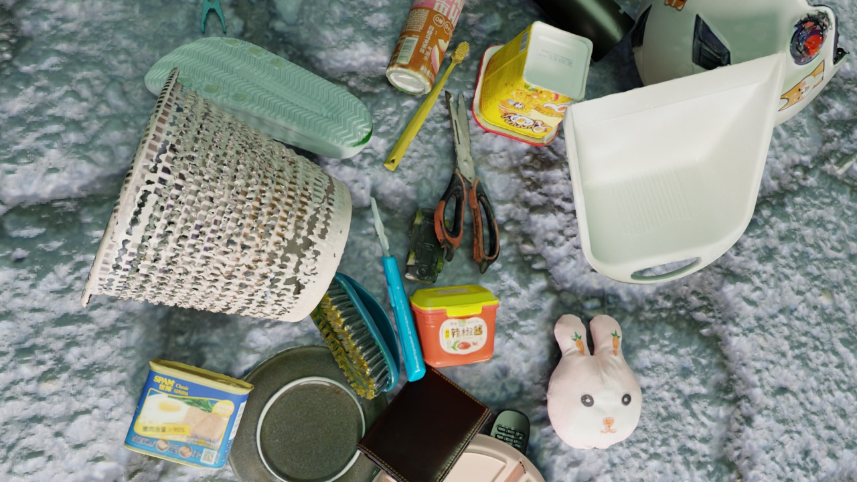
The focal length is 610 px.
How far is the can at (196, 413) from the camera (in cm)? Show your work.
Opposite edges: (139, 399), (237, 431)
Real span ≈ 10.2 cm
Apparent span = √((237 − 139)² + (431 − 399)²) = 103 px
Depth = focal length × real span / apparent span = 610 × 10.2 / 103 = 60.4 cm
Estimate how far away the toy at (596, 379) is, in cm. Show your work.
Opposite edges: (599, 314), (599, 448)
Real span ≈ 16.1 cm
Apparent span = 448 − 314 = 134 px
Depth = focal length × real span / apparent span = 610 × 16.1 / 134 = 73.3 cm
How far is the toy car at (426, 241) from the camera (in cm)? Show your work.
Opposite edges: (433, 209), (421, 282)
Real span ≈ 8.6 cm
Apparent span = √((433 − 421)² + (282 − 209)²) = 74 px
Depth = focal length × real span / apparent span = 610 × 8.6 / 74 = 70.9 cm
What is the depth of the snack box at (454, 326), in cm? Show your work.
Opposite edges: (410, 302), (499, 302)
Real span ≈ 10.0 cm
Apparent span = 499 − 410 = 89 px
Depth = focal length × real span / apparent span = 610 × 10.0 / 89 = 68.5 cm
